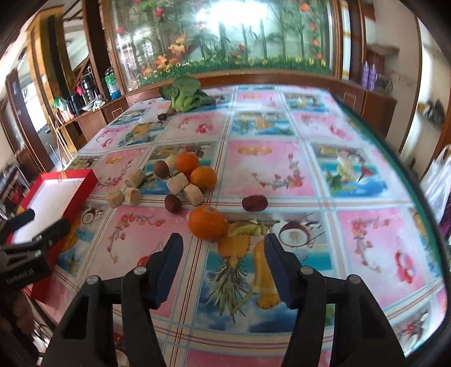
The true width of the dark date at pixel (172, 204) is 2 cm.
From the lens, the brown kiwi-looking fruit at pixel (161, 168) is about 23 cm away.
